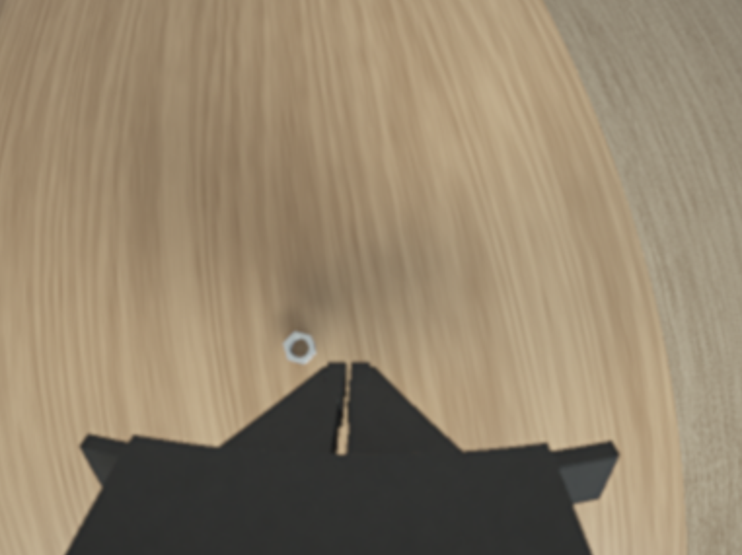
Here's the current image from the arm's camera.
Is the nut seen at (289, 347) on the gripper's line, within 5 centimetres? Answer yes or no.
yes
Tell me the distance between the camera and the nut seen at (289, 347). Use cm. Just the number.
13.9
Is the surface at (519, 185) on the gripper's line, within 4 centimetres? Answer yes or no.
no
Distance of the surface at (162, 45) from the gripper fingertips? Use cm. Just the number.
16.7
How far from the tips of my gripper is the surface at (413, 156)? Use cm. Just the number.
8.2
